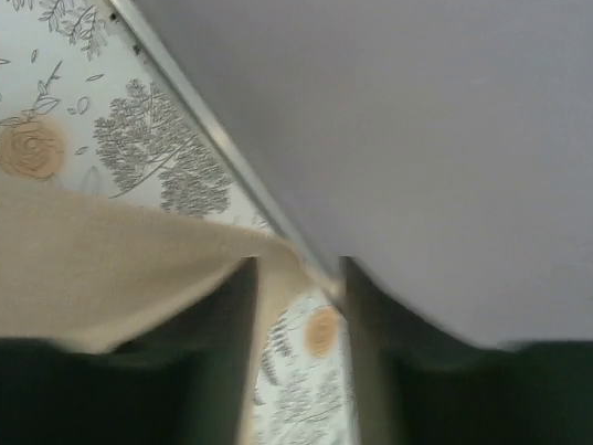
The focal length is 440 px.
Q1. how far away is the point at [143, 11] from the camera in this shot
Reply in plain English.
A1. Approximately 0.226 m.

Q2. Out of the point at [249, 152] and the point at [295, 50], which is closer in? Reply in plain English.
A2. I'd say the point at [295, 50].

Q3. How far into the scene is the point at [456, 85], counting from the camera? Reply in plain English.
A3. It's 0.197 m away.

Q4. Tell me the distance from the viewpoint to the point at [567, 281]. Reply in plain English.
A4. The point at [567, 281] sits about 0.262 m away.

Q5. Need depth of the point at [176, 64] from the camera. Reply in plain English.
A5. Roughly 0.242 m.

Q6. Could you estimate how far the point at [480, 209] is from the camera? Reply in plain English.
A6. Its depth is about 0.250 m.

Q7. Distance of the point at [249, 152] relative to the point at [456, 85]? Reply in plain English.
A7. Approximately 0.136 m.

